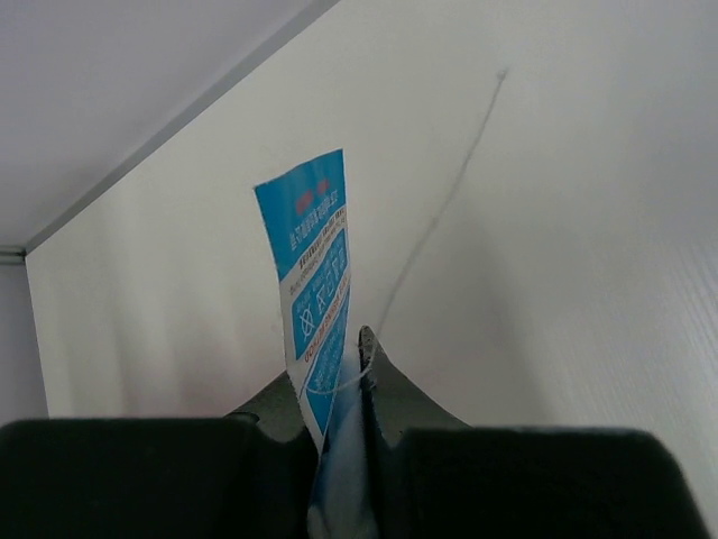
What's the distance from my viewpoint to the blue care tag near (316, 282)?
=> The blue care tag near (316, 282) sits about 7.7 cm away.
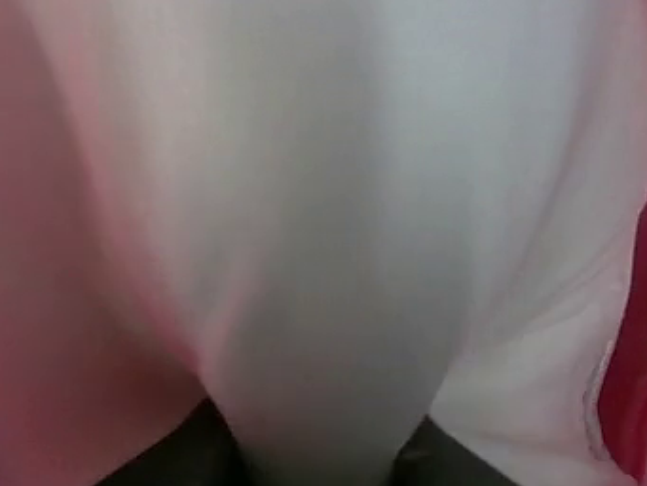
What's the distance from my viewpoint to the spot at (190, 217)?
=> The spot at (190, 217) sits about 11.1 cm away.
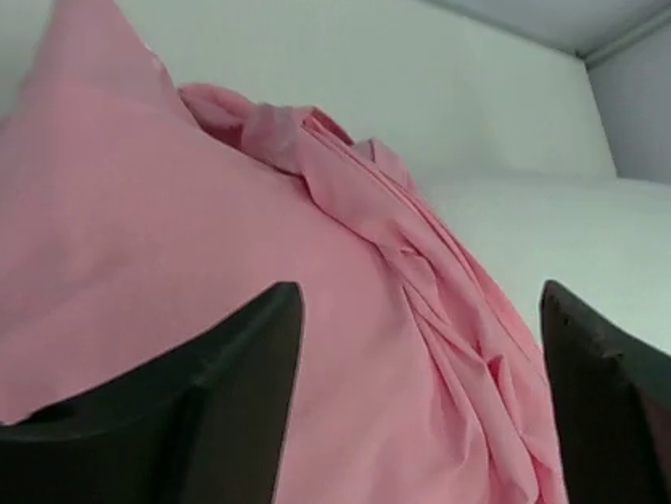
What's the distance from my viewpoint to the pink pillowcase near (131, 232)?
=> The pink pillowcase near (131, 232) sits about 26.2 cm away.
